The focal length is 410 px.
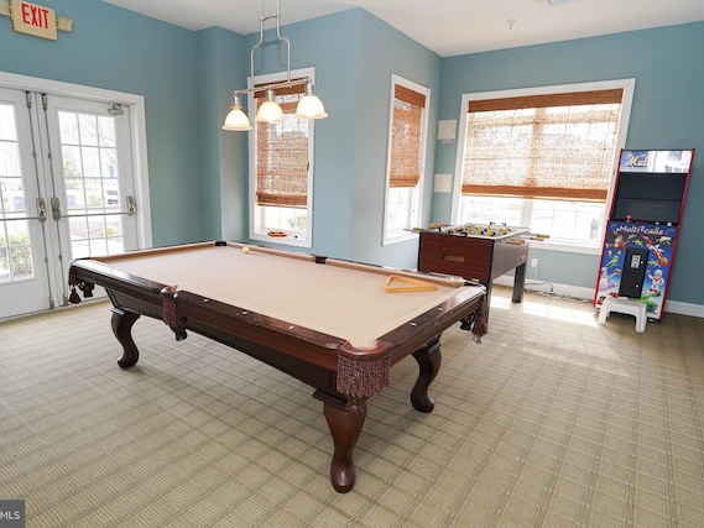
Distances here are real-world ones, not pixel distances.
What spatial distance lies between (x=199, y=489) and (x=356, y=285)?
1196mm

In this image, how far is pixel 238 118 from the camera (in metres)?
2.57

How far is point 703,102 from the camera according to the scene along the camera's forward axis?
13.1ft

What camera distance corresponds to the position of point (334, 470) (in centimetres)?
175

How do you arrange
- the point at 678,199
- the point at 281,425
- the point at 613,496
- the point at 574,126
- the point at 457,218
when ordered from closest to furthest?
the point at 613,496 < the point at 281,425 < the point at 678,199 < the point at 574,126 < the point at 457,218

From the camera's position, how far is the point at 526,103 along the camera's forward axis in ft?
15.6

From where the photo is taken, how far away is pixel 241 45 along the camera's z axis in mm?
4427

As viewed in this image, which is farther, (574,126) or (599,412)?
(574,126)

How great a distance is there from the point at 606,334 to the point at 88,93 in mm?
5042

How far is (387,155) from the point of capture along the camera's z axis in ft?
14.4

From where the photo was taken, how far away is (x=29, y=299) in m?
3.56

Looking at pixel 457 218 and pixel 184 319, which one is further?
pixel 457 218

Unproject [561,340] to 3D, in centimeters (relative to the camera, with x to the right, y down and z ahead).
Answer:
(173, 64, 352)

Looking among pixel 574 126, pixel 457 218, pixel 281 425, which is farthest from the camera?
pixel 457 218

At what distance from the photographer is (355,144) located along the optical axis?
12.7 ft

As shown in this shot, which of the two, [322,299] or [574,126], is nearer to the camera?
[322,299]

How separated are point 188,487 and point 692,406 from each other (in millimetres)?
2855

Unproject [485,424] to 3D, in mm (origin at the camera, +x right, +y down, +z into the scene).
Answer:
(723, 874, 2282)

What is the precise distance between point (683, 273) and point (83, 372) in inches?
210

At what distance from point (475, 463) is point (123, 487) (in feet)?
5.13

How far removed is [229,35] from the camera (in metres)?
4.27

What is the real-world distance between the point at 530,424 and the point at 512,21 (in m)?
3.59

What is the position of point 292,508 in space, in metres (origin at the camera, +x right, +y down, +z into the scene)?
(-0.24, 0.98, 1.64)
